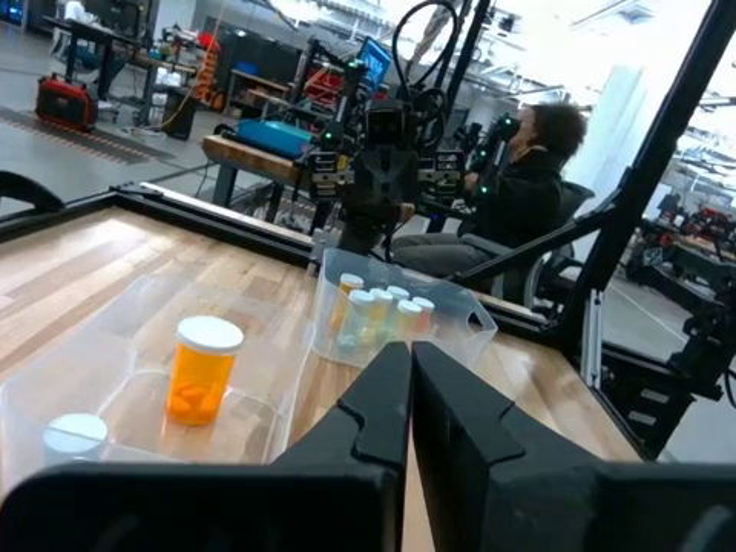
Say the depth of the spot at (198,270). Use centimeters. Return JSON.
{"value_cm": 62.6}
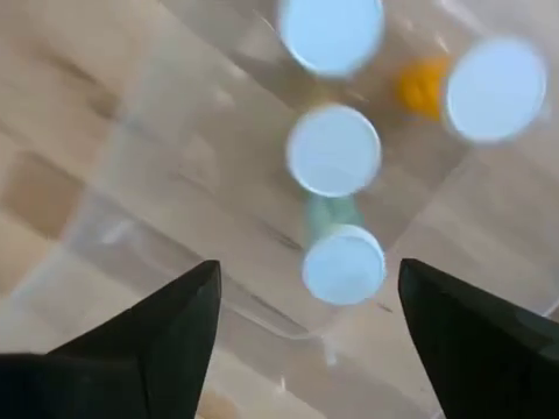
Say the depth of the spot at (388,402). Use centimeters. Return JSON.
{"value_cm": 22.4}
